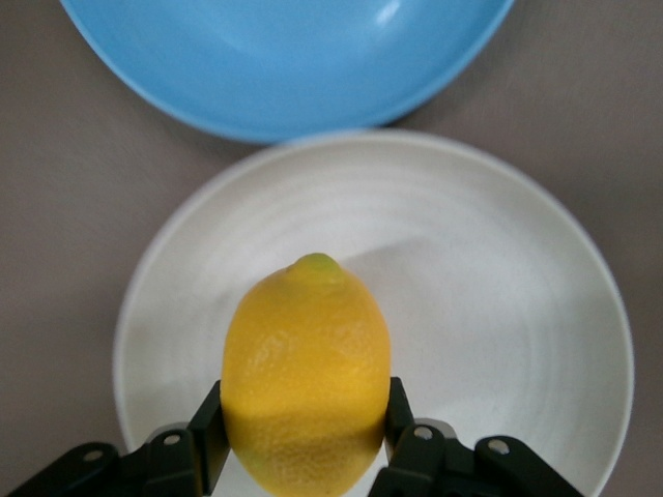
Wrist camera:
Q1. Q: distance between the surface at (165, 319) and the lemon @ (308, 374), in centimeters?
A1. 8.4 cm

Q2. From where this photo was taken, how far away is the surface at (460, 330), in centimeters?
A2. 18.2 cm

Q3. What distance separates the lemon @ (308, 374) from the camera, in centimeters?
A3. 12.6 cm

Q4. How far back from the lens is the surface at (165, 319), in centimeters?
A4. 17.6 cm

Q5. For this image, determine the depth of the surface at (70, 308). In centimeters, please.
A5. 20.1 cm

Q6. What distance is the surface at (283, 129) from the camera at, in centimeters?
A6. 16.0 cm

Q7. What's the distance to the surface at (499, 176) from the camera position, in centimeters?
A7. 15.4 cm

